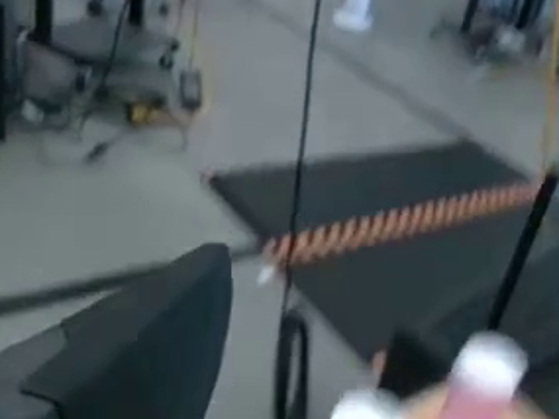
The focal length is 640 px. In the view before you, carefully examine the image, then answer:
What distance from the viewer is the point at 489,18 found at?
438.5 centimetres

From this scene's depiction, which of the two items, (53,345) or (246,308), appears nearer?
(53,345)

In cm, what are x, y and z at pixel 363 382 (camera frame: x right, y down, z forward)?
(20.5, 41.0, 152.4)

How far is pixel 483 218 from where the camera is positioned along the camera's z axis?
2.278 m

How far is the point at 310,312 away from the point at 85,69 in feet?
5.049

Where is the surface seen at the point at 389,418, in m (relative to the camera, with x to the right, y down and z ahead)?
(0.040, 0.075, 0.230)

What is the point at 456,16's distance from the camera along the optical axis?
457.7 centimetres

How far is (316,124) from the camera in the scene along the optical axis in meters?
2.740

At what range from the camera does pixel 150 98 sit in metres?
2.621

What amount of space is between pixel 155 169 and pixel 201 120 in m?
0.443

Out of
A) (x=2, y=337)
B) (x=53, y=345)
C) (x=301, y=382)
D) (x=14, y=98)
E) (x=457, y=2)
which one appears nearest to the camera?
(x=53, y=345)

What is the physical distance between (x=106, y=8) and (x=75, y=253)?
1.861 meters

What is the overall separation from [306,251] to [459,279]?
0.479 m

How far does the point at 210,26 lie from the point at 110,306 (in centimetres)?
369.6

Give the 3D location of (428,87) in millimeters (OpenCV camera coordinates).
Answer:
(838, -687, 3456)

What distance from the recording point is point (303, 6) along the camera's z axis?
4365 millimetres

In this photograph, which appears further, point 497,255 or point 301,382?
point 497,255

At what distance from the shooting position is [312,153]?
2.488 meters

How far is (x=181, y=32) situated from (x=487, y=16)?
2313mm

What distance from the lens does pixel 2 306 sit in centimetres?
159.1

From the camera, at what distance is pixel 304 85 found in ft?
10.197

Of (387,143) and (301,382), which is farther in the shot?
(387,143)

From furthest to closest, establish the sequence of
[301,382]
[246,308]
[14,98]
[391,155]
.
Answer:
[391,155] → [14,98] → [246,308] → [301,382]
